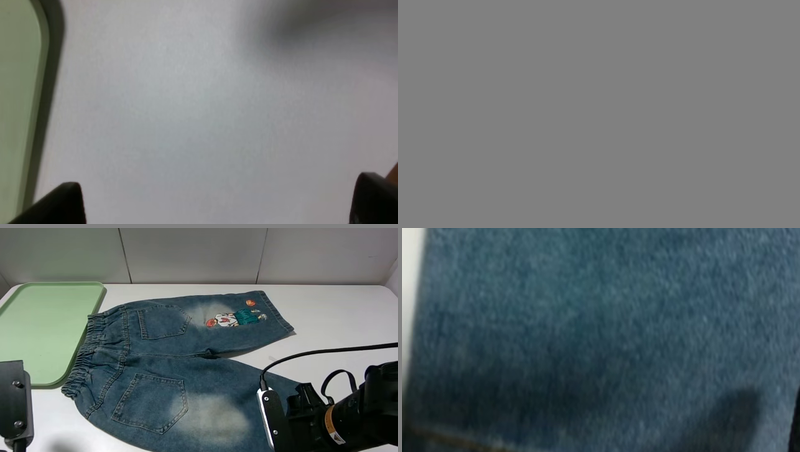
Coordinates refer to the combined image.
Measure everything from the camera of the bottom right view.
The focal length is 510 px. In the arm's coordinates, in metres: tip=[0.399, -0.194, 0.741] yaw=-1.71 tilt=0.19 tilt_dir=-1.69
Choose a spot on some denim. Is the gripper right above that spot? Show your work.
Denim: pixel (627, 261)
Spot straight below the gripper: (584, 402)
Error right in the image ≈ 0.010 m
Error up in the image ≈ 0.037 m
Image right, in the arm's axes = (cos(yaw), sin(yaw)) = (cos(-1.71), sin(-1.71)) = (-0.139, -0.990)
Image up, in the arm's axes = (-sin(yaw), cos(yaw)) = (0.990, -0.139)
Move = error right × image right + error up × image up = 0.010 × (-0.139, -0.990) + 0.037 × (0.990, -0.139) = (0.035, -0.015) m
New position = tip + move = (0.399, -0.194) + (0.035, -0.015) = (0.434, -0.209) m
Length of the move = √(0.035² + (-0.015)²) = 0.038 m
Lined up (within 0.02 m)? 0.038 ≥ 0.02, so no
